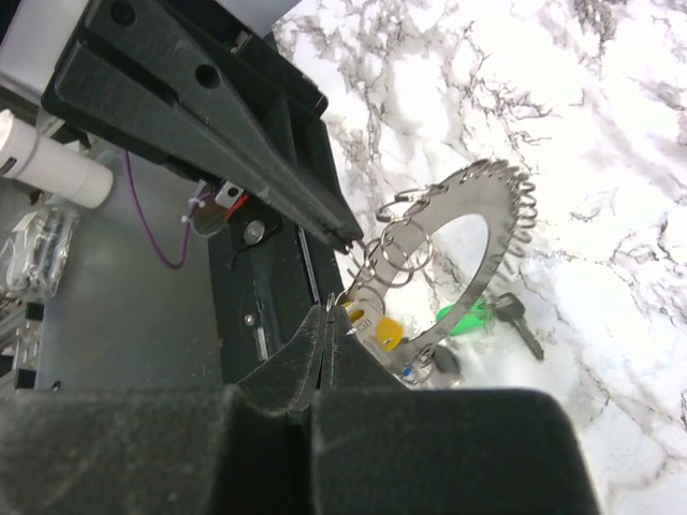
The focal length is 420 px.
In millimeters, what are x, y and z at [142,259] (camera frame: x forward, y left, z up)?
(595, 289, 1)

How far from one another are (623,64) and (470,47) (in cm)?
14.0

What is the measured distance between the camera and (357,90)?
0.48 meters

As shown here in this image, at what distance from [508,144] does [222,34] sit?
264mm

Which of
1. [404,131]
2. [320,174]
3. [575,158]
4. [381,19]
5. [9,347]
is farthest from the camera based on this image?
[9,347]

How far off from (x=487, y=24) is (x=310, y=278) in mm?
310

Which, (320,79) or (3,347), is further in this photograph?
(3,347)

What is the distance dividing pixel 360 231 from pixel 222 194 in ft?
0.32

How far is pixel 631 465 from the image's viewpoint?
250 millimetres

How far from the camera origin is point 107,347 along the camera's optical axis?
22.40 inches

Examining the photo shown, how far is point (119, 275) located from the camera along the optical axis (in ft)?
2.01

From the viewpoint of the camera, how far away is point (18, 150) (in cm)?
59.6

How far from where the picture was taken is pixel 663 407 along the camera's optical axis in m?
0.25

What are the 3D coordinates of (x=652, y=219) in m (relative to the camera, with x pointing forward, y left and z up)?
(0.287, -0.211, 0.028)

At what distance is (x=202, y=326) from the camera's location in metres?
0.48

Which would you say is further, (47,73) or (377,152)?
(377,152)

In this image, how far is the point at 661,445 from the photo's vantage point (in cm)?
24.6
